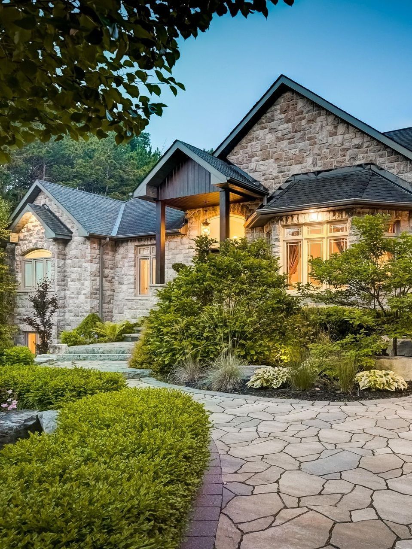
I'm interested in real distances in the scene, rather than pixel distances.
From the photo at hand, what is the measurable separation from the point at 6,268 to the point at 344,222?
42.5ft

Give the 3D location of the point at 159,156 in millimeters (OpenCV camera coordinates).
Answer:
(-4086, -10309, 35844)

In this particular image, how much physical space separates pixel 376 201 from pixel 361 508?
8.47 m

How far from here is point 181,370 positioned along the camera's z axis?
7930 mm

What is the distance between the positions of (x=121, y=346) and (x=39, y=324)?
5833 millimetres

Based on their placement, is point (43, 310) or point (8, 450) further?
point (43, 310)

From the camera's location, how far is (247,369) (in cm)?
776

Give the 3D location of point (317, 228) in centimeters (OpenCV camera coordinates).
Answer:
(305, -126, 1123)

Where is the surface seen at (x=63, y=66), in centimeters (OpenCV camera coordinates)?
(-103, -151, 298)

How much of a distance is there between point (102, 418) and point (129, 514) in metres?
1.54

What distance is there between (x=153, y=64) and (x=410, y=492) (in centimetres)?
376

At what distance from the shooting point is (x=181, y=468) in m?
2.54

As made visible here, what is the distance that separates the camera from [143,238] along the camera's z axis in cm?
1586

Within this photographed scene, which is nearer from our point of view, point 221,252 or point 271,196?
point 221,252

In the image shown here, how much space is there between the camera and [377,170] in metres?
11.7

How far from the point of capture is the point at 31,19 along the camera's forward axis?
2.08 m

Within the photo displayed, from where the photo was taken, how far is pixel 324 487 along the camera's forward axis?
326 centimetres

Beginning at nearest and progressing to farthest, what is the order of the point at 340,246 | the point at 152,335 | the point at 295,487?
the point at 295,487 < the point at 152,335 < the point at 340,246

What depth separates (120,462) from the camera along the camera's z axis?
7.89ft

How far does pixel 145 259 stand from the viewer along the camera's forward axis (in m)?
16.1

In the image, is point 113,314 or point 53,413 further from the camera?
point 113,314

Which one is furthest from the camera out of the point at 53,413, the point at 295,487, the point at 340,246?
the point at 340,246

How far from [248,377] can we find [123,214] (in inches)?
504
